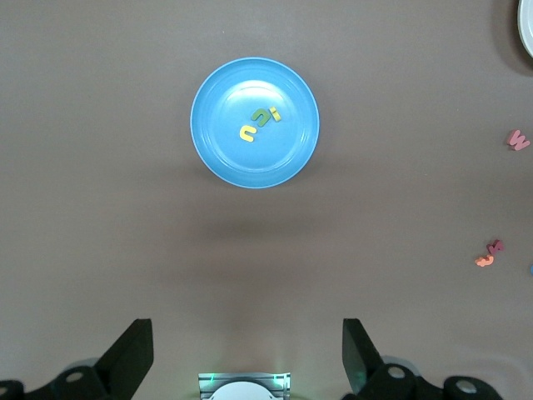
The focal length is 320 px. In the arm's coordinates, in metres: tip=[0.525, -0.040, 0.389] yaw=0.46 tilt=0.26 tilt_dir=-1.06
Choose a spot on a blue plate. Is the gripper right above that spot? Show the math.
Blue plate: pixel (260, 153)
Spot straight below the gripper: (258, 160)
Gap right in the picture ≈ 0.003 m
Gap up in the picture ≈ 0.011 m
Picture right, in the arm's axes = (cos(yaw), sin(yaw)) = (cos(0.46), sin(0.46)) = (0.896, 0.444)
Picture up, in the arm's axes = (-sin(yaw), cos(yaw)) = (-0.444, 0.896)
Move = gap right · picture right + gap up · picture up = 0.003 · (0.896, 0.444) + 0.011 · (-0.444, 0.896) = (-0.002, 0.011) m
Target = tip + move = (0.525, -0.040) + (-0.002, 0.011) = (0.523, -0.029) m
Length of the move = √((-0.002)² + 0.011²) = 0.011 m
Lined up (within 0.02 m)? 0.011 < 0.02, so yes
